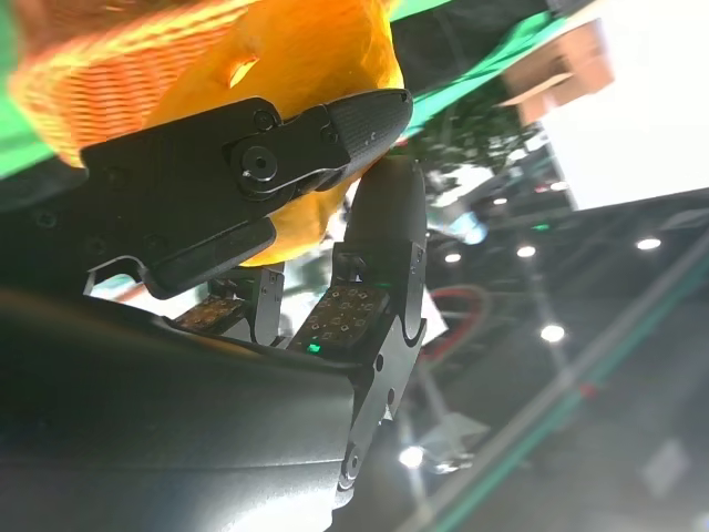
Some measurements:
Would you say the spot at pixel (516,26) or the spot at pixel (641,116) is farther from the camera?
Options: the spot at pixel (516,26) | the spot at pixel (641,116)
the spot at pixel (641,116)
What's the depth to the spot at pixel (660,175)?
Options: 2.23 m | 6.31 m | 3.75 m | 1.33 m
2.23 m
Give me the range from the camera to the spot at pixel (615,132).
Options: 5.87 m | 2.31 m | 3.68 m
2.31 m
